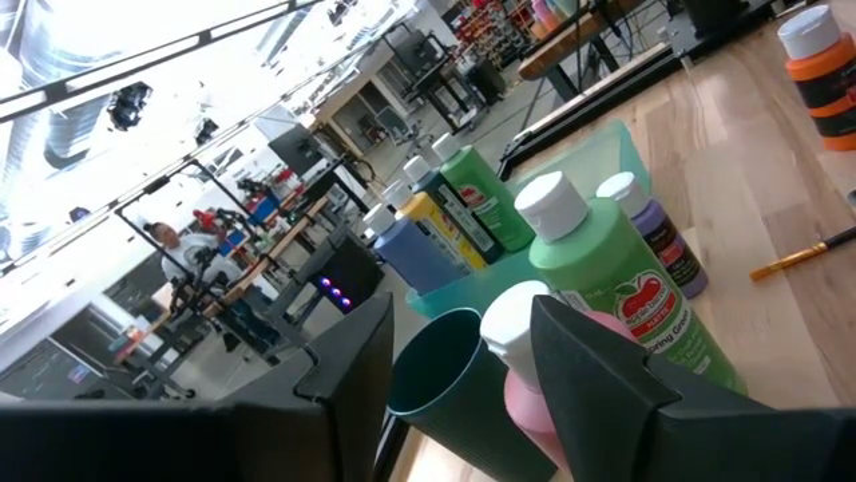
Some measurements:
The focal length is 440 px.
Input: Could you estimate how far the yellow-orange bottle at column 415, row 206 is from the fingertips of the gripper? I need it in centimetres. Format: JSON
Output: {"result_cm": 37.5}
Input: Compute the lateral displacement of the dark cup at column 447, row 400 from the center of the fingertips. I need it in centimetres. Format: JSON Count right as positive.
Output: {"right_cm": -0.2}
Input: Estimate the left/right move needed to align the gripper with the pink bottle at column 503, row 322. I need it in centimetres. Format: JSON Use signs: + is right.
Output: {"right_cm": 1.2}
